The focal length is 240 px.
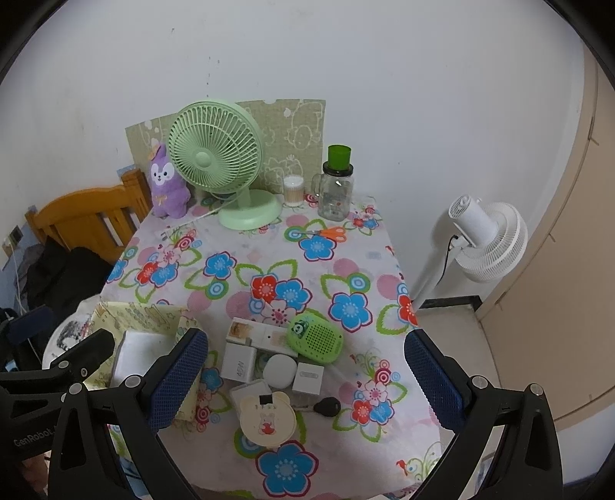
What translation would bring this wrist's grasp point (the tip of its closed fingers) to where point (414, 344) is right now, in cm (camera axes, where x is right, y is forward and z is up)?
(4.9, -3.3, -0.1)

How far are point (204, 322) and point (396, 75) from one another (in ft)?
2.365

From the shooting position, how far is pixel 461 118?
49.2cm

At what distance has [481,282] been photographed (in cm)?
59.8

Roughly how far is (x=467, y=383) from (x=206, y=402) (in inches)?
14.19

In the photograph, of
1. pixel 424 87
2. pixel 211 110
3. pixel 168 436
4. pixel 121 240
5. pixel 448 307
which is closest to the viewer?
pixel 168 436

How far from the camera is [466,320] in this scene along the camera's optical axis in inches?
46.74

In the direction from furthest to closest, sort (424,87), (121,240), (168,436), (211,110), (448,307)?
(448,307)
(121,240)
(424,87)
(211,110)
(168,436)

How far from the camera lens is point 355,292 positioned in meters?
0.450

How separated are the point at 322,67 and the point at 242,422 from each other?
718 mm

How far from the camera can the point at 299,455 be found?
251mm

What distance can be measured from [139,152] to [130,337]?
0.561 metres

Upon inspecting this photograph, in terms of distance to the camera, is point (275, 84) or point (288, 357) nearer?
point (288, 357)

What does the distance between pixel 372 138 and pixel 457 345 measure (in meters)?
1.184

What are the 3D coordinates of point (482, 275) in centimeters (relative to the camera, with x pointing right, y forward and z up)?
(53.7, 57.3, -3.7)

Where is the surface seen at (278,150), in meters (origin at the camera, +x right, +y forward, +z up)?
(-0.074, 0.601, 0.312)

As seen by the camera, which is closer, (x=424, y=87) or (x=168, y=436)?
(x=168, y=436)

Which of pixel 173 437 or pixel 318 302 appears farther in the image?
pixel 318 302

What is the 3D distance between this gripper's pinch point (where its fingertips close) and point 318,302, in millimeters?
309

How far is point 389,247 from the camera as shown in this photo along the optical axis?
537mm

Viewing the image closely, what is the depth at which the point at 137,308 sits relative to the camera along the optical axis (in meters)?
0.306

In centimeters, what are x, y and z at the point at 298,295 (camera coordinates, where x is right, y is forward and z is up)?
(-1.3, 44.6, -6.0)

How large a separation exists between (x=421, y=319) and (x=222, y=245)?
1160mm

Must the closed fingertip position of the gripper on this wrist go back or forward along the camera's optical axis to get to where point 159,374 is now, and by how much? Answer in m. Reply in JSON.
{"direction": "back", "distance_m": 0.060}

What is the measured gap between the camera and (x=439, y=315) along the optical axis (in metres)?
1.231

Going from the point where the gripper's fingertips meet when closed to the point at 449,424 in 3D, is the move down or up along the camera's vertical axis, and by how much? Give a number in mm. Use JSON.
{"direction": "down", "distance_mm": 22}

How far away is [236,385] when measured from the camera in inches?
12.78
